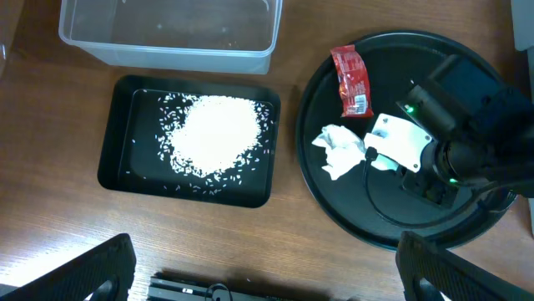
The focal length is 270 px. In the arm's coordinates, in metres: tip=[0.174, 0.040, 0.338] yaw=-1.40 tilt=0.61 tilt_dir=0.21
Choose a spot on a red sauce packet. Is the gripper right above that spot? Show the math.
Red sauce packet: pixel (355, 90)
Going straight down, the gripper lands at: (273, 204)
Error right in the image ≈ 0.130 m
Error up in the image ≈ 0.181 m
Image right, in the arm's axes = (cos(yaw), sin(yaw)) = (cos(-1.40), sin(-1.40)) = (0.170, -0.985)
Image up, in the arm's axes = (-sin(yaw), cos(yaw)) = (0.985, 0.170)
Move = error right * image right + error up * image up = 0.130 * (0.170, -0.985) + 0.181 * (0.985, 0.170) = (0.200, -0.097) m
Target = tip + move = (0.174, 0.040) + (0.200, -0.097) = (0.374, -0.057) m
Distance to move = sqrt(0.200^2 + (-0.097)^2) = 0.222 m
Lined up (within 0.02 m)? 0.222 >= 0.02, so no
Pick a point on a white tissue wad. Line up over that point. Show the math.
White tissue wad: pixel (344, 145)
Going straight down, the gripper lands at: (273, 204)
Error right in the image ≈ 0.111 m
Error up in the image ≈ 0.092 m
Image right, in the arm's axes = (cos(yaw), sin(yaw)) = (cos(-1.40), sin(-1.40)) = (0.170, -0.985)
Image up, in the arm's axes = (-sin(yaw), cos(yaw)) = (0.985, 0.170)
Move = error right * image right + error up * image up = 0.111 * (0.170, -0.985) + 0.092 * (0.985, 0.170) = (0.109, -0.094) m
Target = tip + move = (0.174, 0.040) + (0.109, -0.094) = (0.283, -0.054) m
Distance to move = sqrt(0.109^2 + (-0.094)^2) = 0.144 m
Lined up before moving (within 0.02 m)? 0.144 >= 0.02, so no
